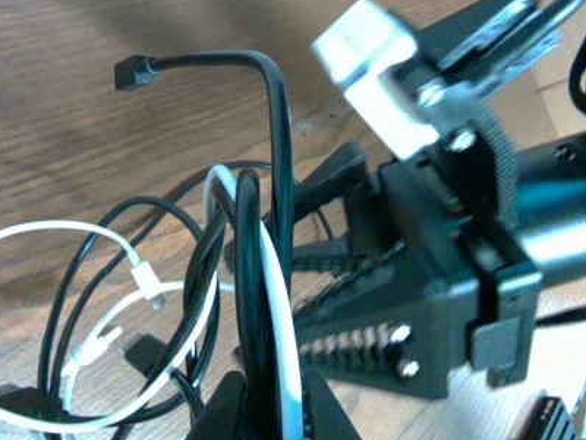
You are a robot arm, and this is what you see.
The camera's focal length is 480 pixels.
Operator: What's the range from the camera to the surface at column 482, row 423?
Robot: 51.9 cm
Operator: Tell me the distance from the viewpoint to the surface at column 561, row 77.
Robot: 77.7 cm
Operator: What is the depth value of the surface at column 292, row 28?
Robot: 45.8 cm
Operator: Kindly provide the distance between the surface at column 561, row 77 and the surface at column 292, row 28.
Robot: 53.8 cm
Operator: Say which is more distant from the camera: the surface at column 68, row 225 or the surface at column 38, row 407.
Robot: the surface at column 68, row 225
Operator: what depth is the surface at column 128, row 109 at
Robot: 33.3 cm
